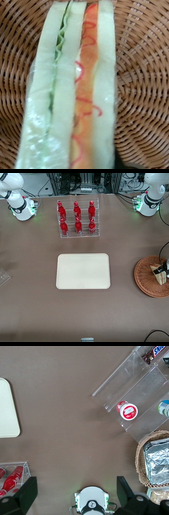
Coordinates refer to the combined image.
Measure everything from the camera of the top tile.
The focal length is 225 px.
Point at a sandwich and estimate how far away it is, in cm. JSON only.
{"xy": [70, 122], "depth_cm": 11.4}
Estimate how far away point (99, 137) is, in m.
0.11
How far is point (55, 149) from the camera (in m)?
0.11
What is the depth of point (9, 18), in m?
0.19
